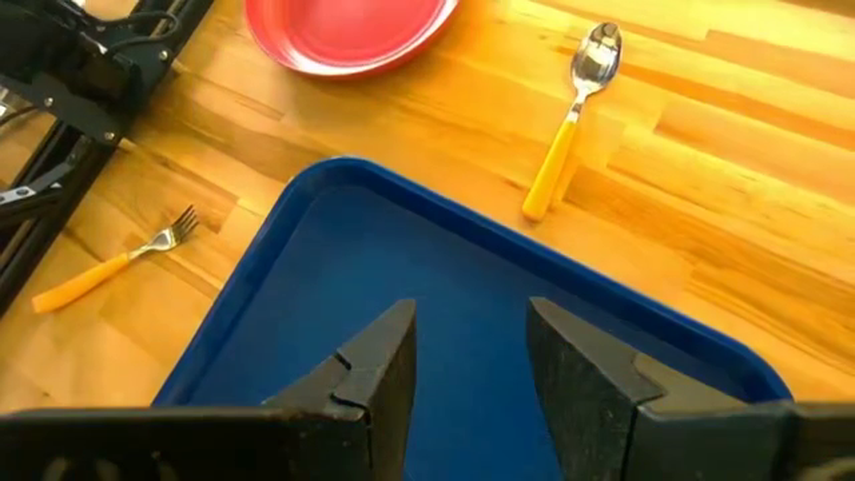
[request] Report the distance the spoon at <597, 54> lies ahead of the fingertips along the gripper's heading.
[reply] About 324 mm, forward only.
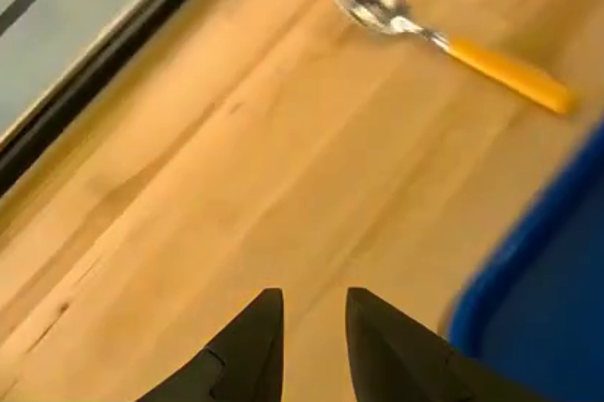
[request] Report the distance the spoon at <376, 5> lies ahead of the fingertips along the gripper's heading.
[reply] About 296 mm, forward only.
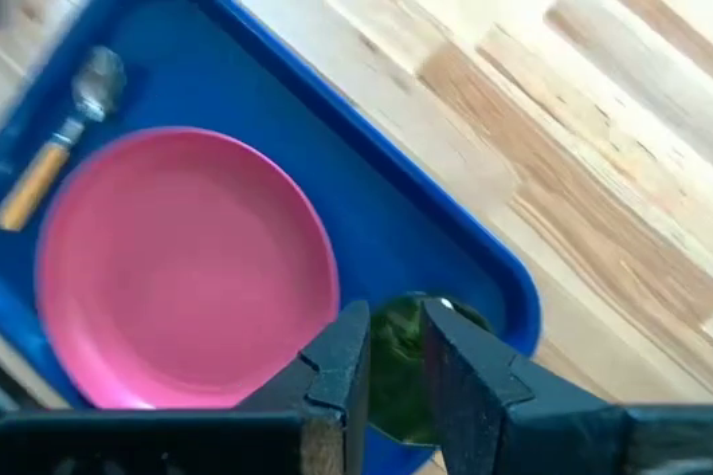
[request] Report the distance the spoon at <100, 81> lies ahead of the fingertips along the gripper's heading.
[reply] About 293 mm, forward only.
